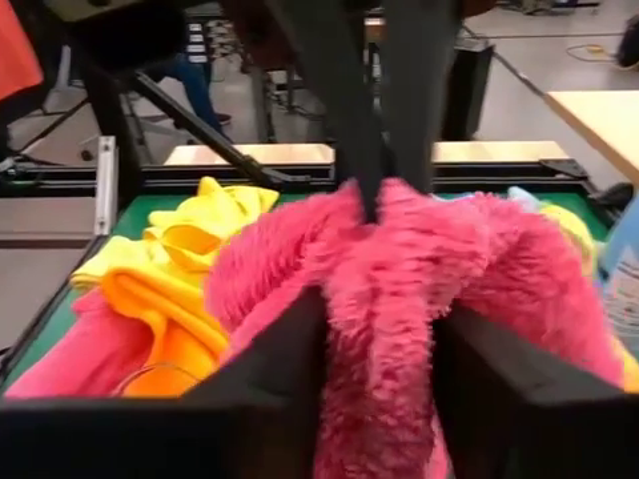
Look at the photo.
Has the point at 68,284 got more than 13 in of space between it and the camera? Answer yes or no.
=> yes
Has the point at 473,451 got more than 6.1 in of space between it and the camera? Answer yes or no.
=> no
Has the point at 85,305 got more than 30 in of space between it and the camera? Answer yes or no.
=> no
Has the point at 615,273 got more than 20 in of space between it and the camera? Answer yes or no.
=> no
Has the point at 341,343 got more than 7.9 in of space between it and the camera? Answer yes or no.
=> no
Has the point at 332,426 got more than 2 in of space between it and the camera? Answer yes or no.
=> yes
